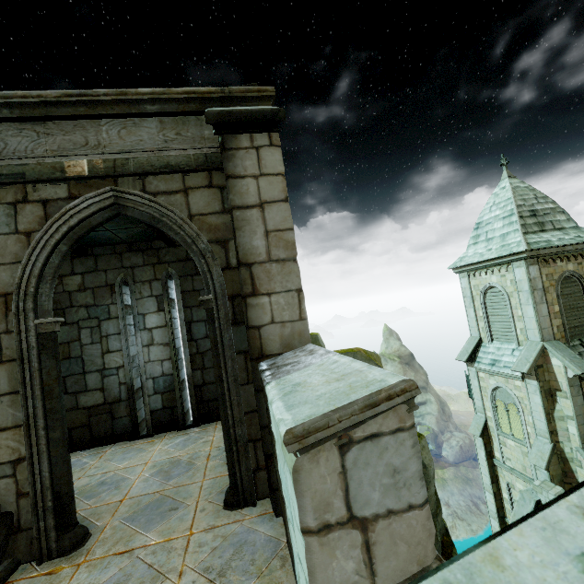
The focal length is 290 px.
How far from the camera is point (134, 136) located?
12.5 feet

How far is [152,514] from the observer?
3.60m

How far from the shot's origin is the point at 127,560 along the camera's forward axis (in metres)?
2.92

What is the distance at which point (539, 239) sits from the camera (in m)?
16.0

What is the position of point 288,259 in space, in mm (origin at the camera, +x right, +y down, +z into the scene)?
(-41, -386, 3492)

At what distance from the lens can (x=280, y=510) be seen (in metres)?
3.21

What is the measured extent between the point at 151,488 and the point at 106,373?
10.2ft

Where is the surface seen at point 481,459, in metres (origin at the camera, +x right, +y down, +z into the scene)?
(12.32, 10.91, 19.26)

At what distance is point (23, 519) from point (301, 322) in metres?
3.62

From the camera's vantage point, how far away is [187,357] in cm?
661

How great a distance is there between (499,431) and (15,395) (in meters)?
22.9

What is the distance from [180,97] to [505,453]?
23676 mm

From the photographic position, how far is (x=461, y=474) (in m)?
57.8

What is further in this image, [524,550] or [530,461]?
[530,461]

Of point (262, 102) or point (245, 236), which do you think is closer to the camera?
point (245, 236)

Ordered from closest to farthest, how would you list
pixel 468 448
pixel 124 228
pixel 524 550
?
pixel 524 550 < pixel 124 228 < pixel 468 448

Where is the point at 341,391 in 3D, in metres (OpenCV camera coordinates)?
(0.26, 0.52, 1.55)

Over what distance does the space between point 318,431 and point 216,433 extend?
5.37m

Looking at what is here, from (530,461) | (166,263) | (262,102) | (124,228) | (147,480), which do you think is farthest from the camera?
(530,461)

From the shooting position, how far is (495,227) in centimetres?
1815

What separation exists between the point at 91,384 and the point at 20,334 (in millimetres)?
3634

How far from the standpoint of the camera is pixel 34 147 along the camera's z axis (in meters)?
3.61

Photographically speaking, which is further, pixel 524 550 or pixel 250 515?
pixel 250 515
